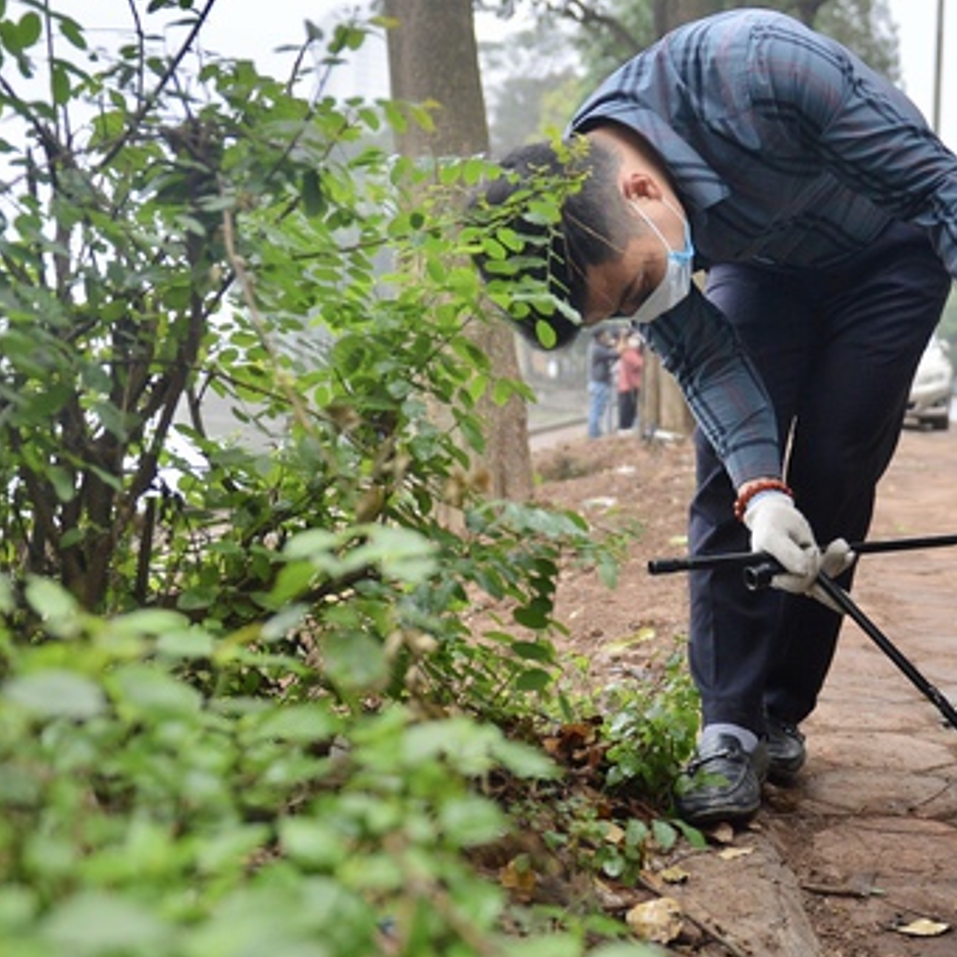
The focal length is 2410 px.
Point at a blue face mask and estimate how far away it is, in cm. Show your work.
Location: (672, 273)
Edges: (655, 318), (683, 220)
Size in the image = sqrt((683 - 655)**2 + (318 - 220)**2) = 102 px
Physical size ~ 14.3 cm
Depth = focal length * physical size / size in the image = 2410 * 14.3 / 102 = 337.9 cm
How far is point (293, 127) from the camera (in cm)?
256.8
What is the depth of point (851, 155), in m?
3.351
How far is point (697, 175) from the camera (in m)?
3.349
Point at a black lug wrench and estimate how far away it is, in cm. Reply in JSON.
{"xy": [848, 607], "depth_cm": 334.0}
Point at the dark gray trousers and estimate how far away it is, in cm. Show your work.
Location: (832, 456)
Edges: (731, 719), (888, 231)
Size in the image = sqrt((888 - 731)**2 + (719 - 231)**2) = 513 px
Physical size ~ 78.8 cm
Depth = focal length * physical size / size in the image = 2410 * 78.8 / 513 = 370.2 cm
